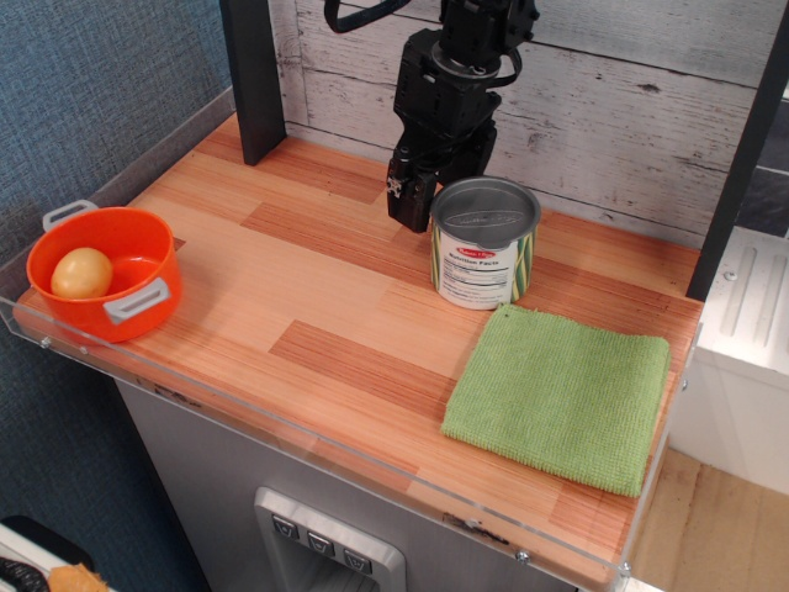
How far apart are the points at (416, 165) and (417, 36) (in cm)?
7.4
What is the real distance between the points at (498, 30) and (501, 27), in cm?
0.2
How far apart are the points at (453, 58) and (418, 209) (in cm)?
9.0
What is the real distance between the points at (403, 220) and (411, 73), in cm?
9.2
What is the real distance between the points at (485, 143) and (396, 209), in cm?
7.1
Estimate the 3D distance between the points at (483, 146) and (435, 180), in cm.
5.6
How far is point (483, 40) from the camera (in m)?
0.399
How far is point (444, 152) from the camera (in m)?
0.464
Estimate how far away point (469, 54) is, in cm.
41.0
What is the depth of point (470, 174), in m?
0.504
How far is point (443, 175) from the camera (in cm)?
52.0
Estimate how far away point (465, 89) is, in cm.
42.0
